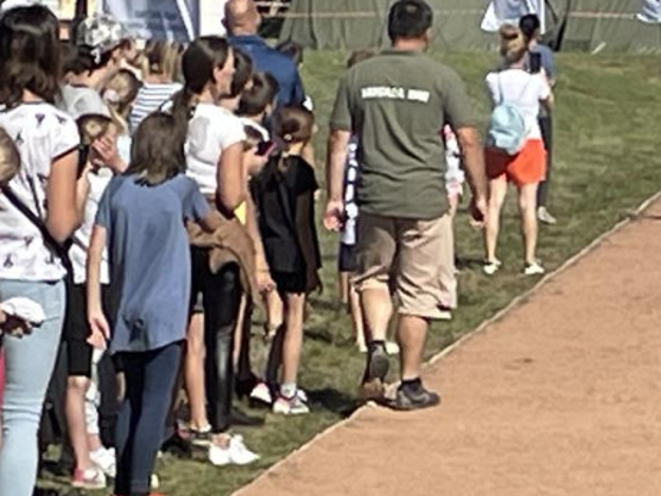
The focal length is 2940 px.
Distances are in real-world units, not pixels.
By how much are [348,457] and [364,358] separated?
3988mm

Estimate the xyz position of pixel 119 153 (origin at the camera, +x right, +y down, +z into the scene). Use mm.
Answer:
(-937, -422, 13163)

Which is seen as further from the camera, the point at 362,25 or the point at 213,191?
the point at 362,25

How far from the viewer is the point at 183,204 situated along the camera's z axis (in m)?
12.7

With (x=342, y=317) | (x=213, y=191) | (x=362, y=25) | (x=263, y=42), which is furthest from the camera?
(x=362, y=25)

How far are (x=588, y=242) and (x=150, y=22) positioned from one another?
41.5ft

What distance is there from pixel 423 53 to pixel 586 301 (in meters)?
6.02

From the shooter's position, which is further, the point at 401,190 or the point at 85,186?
the point at 401,190

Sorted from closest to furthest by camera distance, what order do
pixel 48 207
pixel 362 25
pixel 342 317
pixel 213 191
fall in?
pixel 48 207, pixel 213 191, pixel 342 317, pixel 362 25

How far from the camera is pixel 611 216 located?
29110mm

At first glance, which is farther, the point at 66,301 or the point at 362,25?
the point at 362,25

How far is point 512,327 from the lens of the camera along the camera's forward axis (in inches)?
775

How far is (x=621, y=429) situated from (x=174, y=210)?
3.58 metres

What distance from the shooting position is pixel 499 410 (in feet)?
51.9

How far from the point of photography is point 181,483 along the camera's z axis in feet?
44.5

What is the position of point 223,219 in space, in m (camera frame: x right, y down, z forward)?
(-0.50, -0.14, 13.89)

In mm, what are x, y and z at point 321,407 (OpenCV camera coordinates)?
(-51, 876, 16174)

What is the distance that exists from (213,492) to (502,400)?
3.19 m

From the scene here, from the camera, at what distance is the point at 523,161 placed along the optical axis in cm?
2296

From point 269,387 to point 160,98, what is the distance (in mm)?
2629

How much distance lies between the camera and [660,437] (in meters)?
14.8

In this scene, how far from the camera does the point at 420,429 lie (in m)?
15.2

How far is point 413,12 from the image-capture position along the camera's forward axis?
15.6 metres
